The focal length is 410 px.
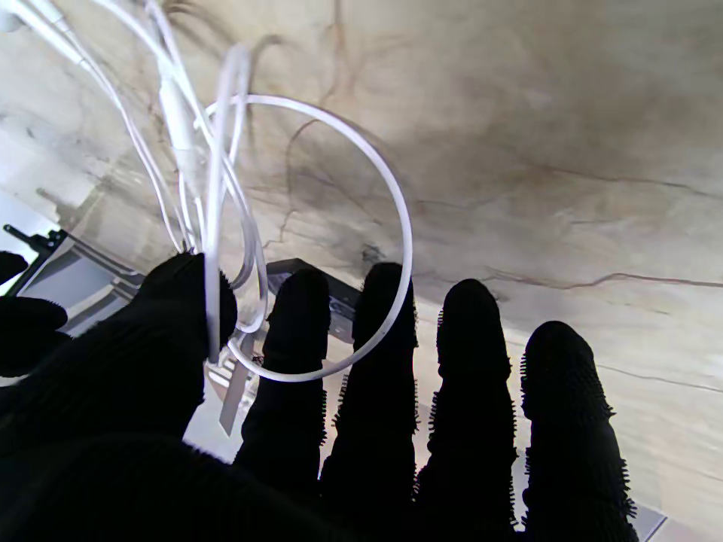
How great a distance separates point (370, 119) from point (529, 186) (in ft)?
0.140

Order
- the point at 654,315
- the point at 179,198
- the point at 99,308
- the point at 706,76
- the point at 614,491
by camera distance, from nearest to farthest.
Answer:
the point at 706,76 < the point at 614,491 < the point at 654,315 < the point at 179,198 < the point at 99,308

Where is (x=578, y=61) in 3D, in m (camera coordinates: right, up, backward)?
(0.036, 0.035, -0.069)

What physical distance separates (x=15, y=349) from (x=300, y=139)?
0.561 feet

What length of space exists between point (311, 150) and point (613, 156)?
0.278 ft

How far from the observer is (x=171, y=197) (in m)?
0.250

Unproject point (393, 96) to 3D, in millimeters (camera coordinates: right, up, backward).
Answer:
(7, 40, -96)

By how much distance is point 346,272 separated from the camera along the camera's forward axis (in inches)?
8.35

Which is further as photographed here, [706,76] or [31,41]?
[31,41]

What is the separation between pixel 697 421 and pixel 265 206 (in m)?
0.203

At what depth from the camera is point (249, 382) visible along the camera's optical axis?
613mm

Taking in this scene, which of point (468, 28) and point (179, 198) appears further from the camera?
point (179, 198)

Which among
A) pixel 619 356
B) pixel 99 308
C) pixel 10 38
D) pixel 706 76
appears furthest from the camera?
pixel 99 308

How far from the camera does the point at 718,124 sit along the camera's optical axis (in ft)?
0.215

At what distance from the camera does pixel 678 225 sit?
0.086 metres

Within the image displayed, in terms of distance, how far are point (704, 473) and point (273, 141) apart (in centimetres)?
26.9

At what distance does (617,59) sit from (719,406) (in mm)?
141

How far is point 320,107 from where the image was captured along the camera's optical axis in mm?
111

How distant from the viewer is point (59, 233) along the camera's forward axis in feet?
2.663

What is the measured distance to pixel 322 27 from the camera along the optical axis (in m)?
0.089

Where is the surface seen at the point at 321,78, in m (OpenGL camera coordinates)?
(-0.010, 0.047, -0.102)

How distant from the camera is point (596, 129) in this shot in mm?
77

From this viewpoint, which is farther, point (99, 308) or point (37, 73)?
point (99, 308)
